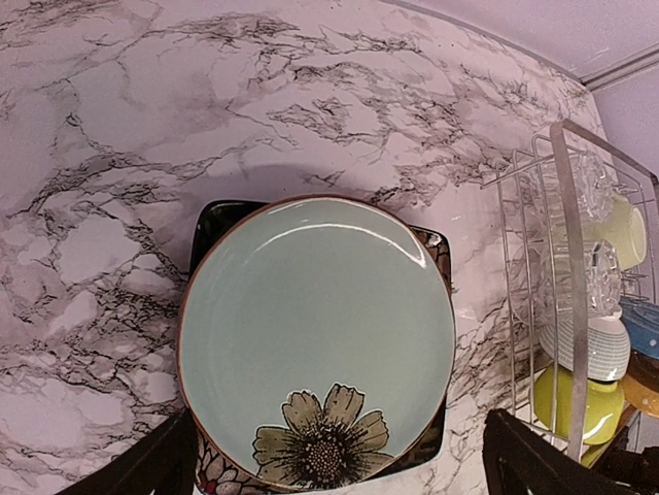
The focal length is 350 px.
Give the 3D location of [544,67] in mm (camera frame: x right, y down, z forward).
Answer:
(355, -318, 460)

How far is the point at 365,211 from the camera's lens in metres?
0.227

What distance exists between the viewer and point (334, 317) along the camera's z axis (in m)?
0.227

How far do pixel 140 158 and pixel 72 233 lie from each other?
0.068 metres

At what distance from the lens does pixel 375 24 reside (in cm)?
30.5

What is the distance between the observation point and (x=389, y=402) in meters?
0.239

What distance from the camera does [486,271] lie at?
0.323 metres

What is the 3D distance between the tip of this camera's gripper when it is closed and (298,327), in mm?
126

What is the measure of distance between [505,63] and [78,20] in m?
0.504

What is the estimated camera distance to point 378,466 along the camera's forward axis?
0.216 metres

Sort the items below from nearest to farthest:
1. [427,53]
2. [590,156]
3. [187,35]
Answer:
1. [187,35]
2. [590,156]
3. [427,53]

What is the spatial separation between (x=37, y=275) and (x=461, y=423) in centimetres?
36.8

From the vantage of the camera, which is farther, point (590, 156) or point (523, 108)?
point (523, 108)

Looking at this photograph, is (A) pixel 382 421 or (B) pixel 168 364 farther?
(A) pixel 382 421

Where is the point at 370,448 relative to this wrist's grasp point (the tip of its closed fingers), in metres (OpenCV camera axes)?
(0.024, 0.086, 0.131)

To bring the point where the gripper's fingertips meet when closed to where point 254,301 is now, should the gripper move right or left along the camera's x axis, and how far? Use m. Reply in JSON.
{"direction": "left", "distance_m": 0.049}

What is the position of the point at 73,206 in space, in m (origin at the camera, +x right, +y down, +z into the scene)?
(-0.171, -0.031, 0.182)

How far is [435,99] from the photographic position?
324 millimetres

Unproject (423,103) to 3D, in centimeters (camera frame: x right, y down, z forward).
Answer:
(8.7, -14.9, 31.5)

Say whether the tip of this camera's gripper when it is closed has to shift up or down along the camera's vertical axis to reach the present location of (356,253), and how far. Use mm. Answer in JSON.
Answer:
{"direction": "up", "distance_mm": 54}

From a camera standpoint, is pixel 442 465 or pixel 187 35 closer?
pixel 187 35

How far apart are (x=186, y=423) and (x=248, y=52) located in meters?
0.266

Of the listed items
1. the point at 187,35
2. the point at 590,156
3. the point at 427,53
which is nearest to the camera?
the point at 187,35

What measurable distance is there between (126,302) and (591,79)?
0.881 metres

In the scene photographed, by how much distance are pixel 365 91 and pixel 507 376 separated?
319 millimetres

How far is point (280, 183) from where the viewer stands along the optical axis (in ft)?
0.802

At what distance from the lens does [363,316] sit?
0.776 ft
